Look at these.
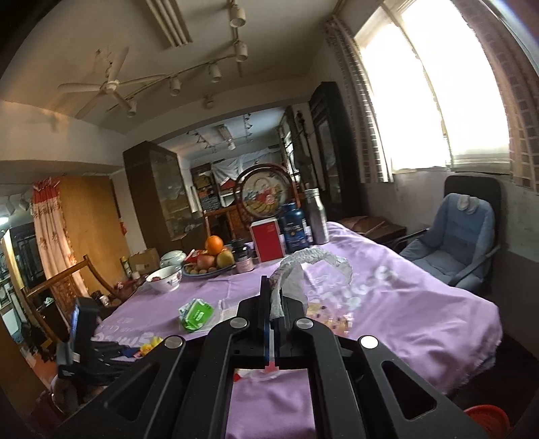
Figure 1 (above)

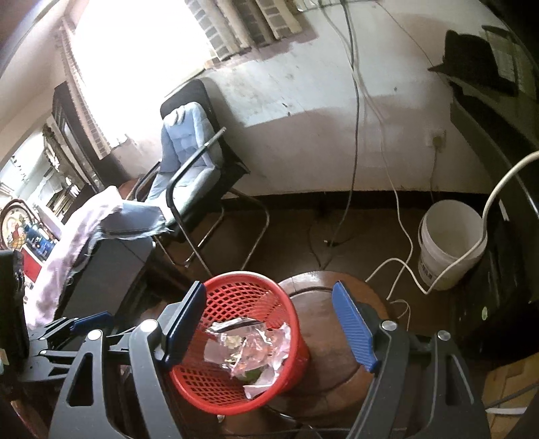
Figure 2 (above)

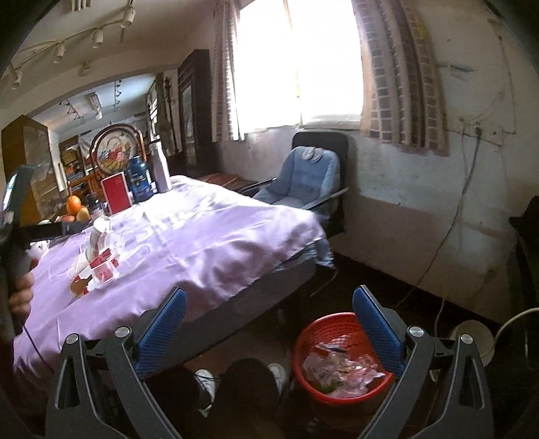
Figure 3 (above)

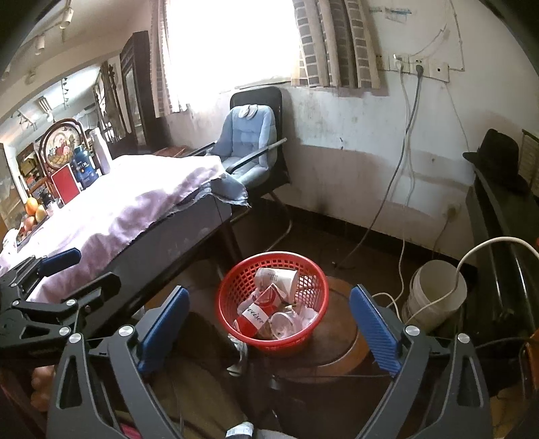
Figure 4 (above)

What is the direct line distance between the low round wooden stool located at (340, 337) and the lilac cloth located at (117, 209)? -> About 54 centimetres
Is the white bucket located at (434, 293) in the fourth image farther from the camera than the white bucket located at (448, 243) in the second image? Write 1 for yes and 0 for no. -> 1
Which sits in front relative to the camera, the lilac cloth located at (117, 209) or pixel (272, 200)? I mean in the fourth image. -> The lilac cloth located at (117, 209)
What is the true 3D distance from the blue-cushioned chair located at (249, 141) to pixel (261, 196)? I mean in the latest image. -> About 32 centimetres
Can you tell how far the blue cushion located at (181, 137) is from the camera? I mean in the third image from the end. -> About 88 centimetres
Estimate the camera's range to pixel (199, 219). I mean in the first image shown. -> About 384 centimetres
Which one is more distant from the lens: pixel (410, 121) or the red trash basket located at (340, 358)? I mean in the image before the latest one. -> Pixel (410, 121)
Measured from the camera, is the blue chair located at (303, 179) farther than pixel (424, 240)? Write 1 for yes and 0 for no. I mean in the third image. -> 1
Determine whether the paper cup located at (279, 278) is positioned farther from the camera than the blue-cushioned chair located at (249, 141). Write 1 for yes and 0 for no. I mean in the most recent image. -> 0
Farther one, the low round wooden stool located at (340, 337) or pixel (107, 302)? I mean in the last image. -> The low round wooden stool located at (340, 337)
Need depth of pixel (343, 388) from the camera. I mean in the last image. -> About 49 centimetres
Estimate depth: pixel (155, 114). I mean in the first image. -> About 215 centimetres
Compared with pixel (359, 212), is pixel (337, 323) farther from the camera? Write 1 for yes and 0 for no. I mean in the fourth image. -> 0
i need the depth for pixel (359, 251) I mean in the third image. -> About 120 centimetres
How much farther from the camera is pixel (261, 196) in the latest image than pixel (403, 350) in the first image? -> 79 centimetres
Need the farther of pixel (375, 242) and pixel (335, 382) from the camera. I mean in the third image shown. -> Pixel (375, 242)
